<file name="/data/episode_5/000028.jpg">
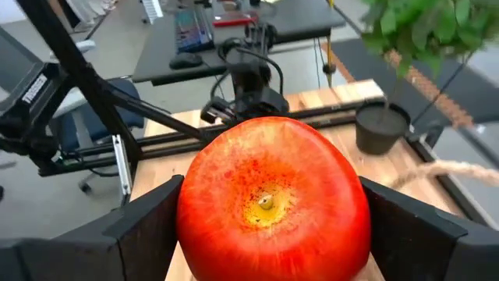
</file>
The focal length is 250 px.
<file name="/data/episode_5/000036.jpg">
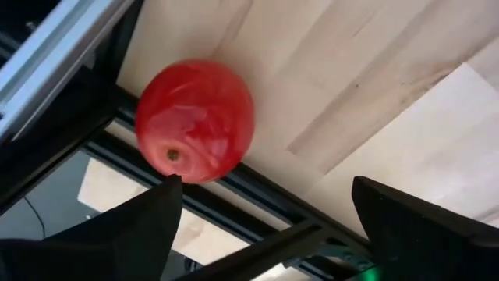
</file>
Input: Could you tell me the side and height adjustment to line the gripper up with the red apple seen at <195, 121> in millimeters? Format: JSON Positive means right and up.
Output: {"right_mm": -42, "up_mm": 14}
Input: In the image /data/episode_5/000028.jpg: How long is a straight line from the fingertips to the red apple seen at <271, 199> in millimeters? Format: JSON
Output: {"estimate_mm": 27}
